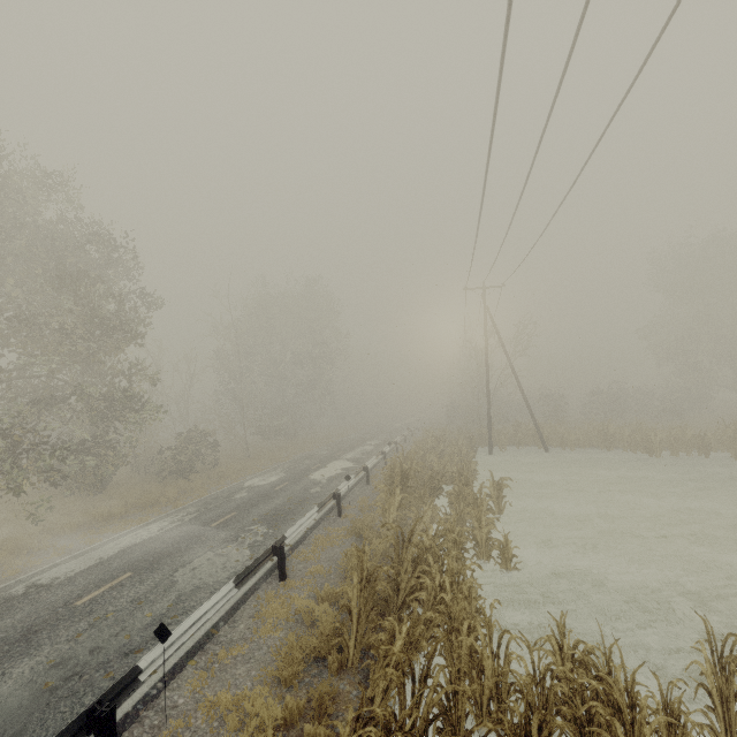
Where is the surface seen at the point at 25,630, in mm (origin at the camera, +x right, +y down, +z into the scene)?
(-7147, 5465, 7688)

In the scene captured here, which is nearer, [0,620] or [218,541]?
[0,620]

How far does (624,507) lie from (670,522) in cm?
183

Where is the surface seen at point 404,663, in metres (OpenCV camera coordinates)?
(0.54, 4.43, 5.52)

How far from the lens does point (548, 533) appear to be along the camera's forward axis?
1275 cm

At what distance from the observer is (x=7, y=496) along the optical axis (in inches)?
869

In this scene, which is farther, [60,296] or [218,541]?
[60,296]

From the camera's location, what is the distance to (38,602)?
8.85 metres

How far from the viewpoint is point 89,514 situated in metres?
16.8

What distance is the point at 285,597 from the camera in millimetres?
8727

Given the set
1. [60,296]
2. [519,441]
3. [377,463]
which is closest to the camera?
[60,296]

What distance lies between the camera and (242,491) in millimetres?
18938

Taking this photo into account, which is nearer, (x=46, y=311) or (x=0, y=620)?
(x=0, y=620)

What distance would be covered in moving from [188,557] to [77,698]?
16.7 ft

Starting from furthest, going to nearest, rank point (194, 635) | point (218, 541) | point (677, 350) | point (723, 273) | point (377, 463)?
point (677, 350), point (723, 273), point (377, 463), point (218, 541), point (194, 635)

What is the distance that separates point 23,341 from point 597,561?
879 inches

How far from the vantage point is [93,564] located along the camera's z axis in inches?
430

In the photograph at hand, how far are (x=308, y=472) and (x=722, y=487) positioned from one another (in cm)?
1990

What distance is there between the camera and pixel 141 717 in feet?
18.2
